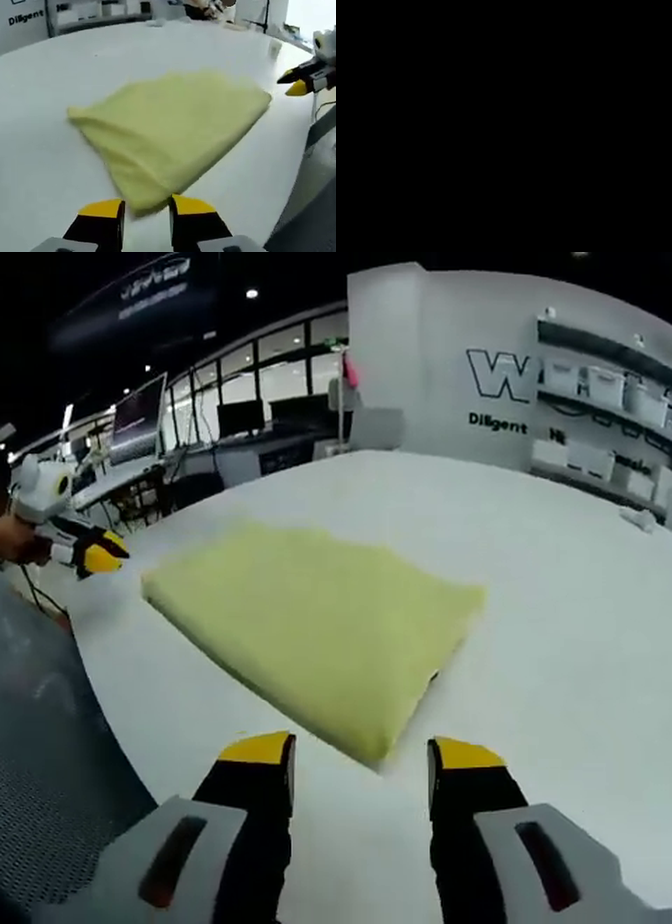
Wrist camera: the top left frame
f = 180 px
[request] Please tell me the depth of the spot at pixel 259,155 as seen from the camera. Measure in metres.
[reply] 0.24 metres.
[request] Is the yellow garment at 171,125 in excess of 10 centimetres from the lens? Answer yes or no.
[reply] Yes.
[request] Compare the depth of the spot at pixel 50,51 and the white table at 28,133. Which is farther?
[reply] The spot at pixel 50,51.
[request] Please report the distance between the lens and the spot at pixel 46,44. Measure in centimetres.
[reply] 68 centimetres.
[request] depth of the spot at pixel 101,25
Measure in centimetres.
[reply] 228 centimetres.
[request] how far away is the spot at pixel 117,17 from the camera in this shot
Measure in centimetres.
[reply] 204 centimetres.
